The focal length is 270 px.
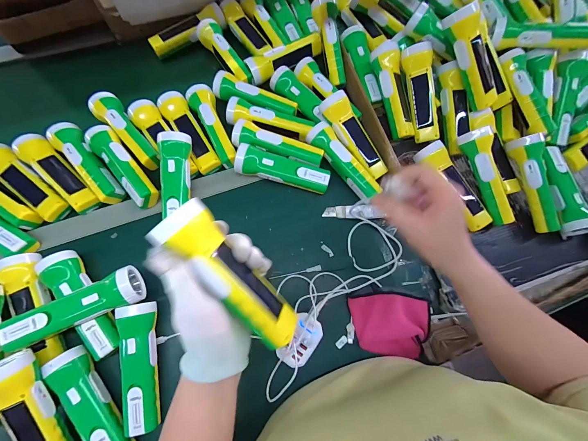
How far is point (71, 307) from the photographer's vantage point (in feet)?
1.18

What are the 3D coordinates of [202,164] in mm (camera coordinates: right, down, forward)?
(-165, -100, 489)

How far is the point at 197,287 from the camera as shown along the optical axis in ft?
0.79

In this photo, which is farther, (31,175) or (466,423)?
(31,175)

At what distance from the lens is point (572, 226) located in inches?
18.41

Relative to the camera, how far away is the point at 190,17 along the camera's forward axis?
0.59 meters

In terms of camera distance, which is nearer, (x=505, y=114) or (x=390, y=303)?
(x=390, y=303)

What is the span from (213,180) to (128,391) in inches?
13.30

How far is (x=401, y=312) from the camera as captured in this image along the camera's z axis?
425mm

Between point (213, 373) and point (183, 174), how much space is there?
0.32 meters

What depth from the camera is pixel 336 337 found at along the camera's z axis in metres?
0.43

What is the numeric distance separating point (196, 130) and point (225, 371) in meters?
0.41

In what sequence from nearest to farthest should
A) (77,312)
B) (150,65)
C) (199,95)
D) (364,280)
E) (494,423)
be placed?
(494,423)
(77,312)
(364,280)
(199,95)
(150,65)

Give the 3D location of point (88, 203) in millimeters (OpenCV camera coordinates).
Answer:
(-346, -28, 458)

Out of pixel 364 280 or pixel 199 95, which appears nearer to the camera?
pixel 364 280

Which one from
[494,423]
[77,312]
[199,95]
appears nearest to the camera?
[494,423]

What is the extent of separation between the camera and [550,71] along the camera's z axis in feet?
1.62

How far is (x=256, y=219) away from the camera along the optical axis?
483mm

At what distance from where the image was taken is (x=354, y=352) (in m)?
0.42

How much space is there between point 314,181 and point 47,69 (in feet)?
2.28

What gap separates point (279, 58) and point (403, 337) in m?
0.56

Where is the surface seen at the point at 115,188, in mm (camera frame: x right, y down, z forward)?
(-304, -55, 463)

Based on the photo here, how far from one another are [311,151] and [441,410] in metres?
0.39
